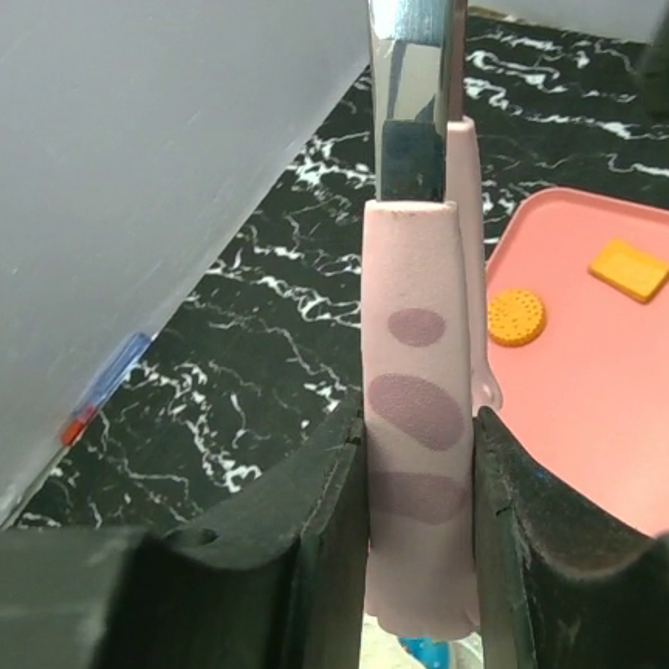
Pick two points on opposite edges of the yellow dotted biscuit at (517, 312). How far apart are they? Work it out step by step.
Real span ≈ 4.8 cm
Opposite edges: (517, 288), (517, 346)
Apparent span = 346 - 288 = 58 px
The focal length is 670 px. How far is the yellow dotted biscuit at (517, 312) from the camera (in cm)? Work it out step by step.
Distance from the camera = focal length × real span / apparent span = 670 × 4.8 / 58 = 55.4 cm
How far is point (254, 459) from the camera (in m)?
0.539
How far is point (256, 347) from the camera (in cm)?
59.3
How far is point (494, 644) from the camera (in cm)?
9.3
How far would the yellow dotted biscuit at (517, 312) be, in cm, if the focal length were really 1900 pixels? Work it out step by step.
Distance from the camera = focal length × real span / apparent span = 1900 × 4.8 / 58 = 157.2 cm
